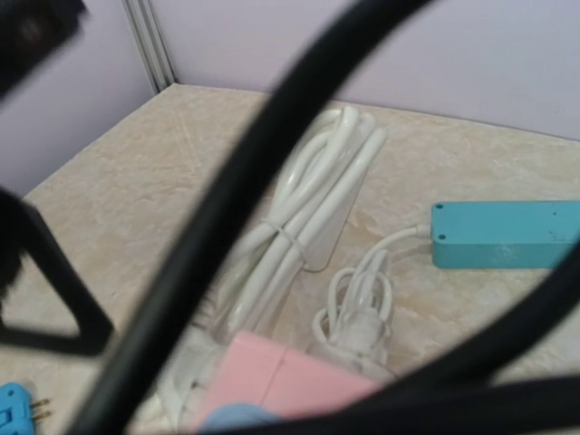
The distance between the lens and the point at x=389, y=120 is 545 mm.
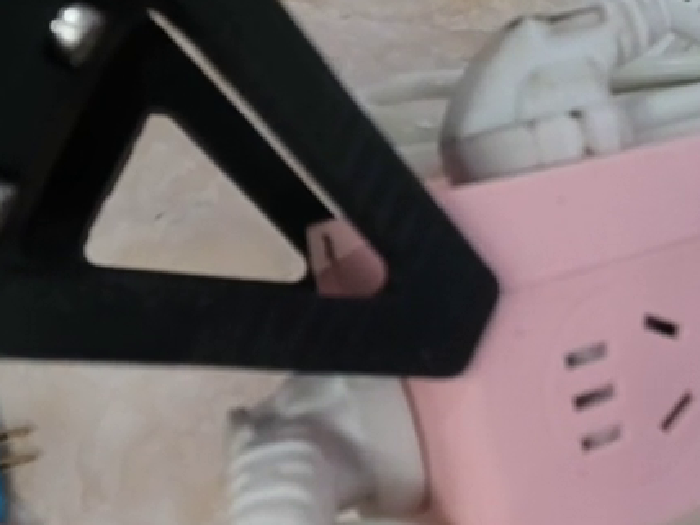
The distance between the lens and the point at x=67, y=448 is 321 mm.
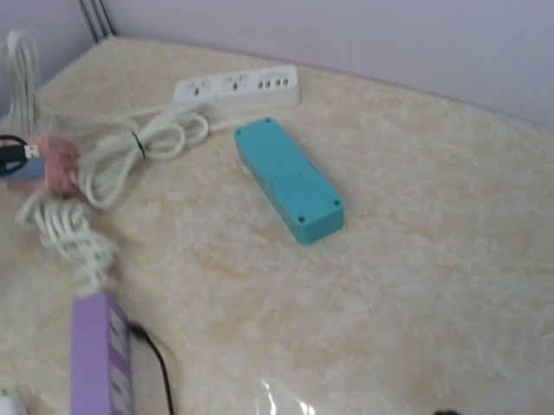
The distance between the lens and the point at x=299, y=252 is 400 mm.
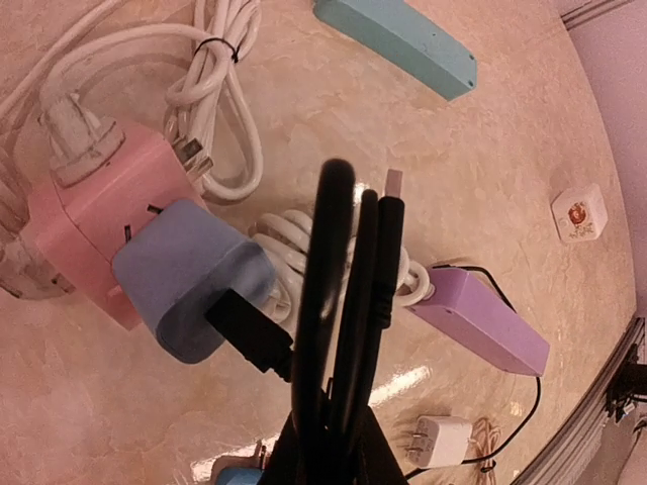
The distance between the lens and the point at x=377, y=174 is 262 mm.
